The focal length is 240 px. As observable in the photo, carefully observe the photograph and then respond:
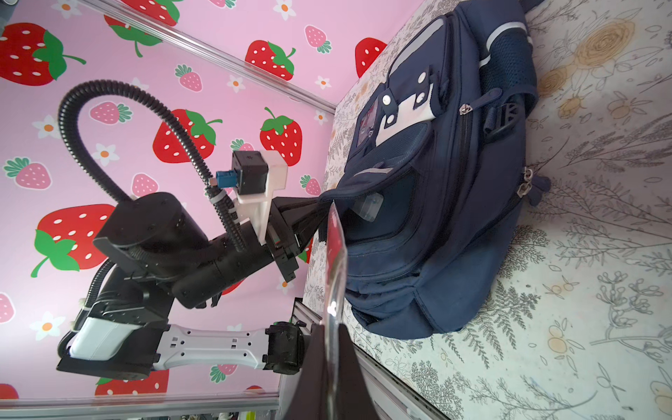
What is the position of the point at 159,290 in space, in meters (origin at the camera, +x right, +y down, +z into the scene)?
(-0.185, 0.087, 0.252)

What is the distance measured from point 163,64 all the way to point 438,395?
1.058m

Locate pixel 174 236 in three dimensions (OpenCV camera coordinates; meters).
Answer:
(-0.138, 0.027, 0.207)

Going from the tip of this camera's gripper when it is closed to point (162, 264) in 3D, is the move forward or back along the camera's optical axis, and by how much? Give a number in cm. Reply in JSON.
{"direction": "forward", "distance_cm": 11.2}

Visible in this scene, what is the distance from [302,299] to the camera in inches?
32.51

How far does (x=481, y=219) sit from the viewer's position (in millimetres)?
226

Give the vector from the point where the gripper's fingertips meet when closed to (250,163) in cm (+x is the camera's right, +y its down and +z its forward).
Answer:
(-7.2, -8.4, 11.4)

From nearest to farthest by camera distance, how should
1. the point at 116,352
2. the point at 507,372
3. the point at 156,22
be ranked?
the point at 507,372, the point at 116,352, the point at 156,22

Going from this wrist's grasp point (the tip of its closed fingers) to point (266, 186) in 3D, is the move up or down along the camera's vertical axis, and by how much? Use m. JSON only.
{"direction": "up", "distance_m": 0.067}

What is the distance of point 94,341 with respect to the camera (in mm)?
297

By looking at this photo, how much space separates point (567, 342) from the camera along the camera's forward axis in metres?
0.196

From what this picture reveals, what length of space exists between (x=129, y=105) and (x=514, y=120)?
960 mm

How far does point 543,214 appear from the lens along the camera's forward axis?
23.2cm

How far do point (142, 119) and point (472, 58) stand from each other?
0.885m

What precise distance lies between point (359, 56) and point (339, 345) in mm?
826

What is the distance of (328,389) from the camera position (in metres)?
0.066

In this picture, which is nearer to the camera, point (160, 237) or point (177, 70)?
point (160, 237)

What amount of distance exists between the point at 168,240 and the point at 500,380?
1.109 ft

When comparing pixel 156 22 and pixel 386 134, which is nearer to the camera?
pixel 386 134

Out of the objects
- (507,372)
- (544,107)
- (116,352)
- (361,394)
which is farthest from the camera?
(116,352)

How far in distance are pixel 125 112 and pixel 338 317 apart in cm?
94.3

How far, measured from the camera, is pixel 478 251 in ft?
0.775

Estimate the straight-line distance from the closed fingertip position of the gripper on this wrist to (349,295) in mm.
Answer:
275

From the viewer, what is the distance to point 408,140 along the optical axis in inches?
11.91

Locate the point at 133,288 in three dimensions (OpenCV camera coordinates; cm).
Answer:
(-20.6, 8.1, 24.3)

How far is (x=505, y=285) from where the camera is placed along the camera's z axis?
9.76 inches
